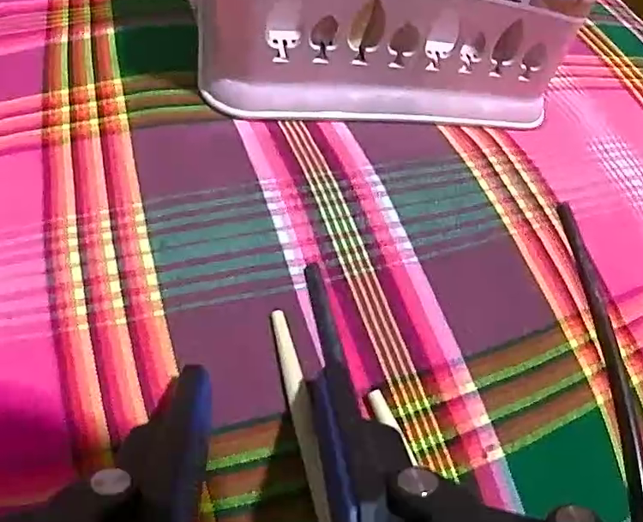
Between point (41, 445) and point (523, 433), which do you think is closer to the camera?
point (41, 445)

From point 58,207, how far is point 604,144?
0.223 metres

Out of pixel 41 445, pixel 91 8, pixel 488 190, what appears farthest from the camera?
pixel 91 8

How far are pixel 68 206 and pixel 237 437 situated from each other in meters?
0.085

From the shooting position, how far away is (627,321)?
161mm

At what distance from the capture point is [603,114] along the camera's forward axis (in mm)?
225

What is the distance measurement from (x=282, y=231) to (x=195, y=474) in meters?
0.081

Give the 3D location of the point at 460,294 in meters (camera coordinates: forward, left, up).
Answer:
(0.154, -0.042, -0.010)

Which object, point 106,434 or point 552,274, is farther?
point 552,274

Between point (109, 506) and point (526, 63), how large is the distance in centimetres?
19.6

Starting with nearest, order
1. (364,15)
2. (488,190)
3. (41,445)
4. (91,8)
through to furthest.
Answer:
(41,445) → (364,15) → (488,190) → (91,8)

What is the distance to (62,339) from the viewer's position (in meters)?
0.124

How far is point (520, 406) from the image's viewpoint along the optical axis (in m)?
0.138

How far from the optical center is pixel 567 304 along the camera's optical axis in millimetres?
159

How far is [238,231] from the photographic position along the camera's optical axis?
15.2 centimetres

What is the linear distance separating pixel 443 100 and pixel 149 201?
0.115 m

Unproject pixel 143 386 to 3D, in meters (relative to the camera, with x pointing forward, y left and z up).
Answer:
(0.122, 0.043, -0.031)

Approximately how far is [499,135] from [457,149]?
0.083 feet

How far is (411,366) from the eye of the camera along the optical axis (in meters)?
0.139

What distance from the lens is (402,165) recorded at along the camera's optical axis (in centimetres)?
17.8

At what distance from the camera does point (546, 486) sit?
127 millimetres

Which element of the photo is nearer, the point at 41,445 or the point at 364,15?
the point at 41,445

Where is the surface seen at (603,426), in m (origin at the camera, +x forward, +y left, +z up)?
(0.139, -0.087, -0.050)
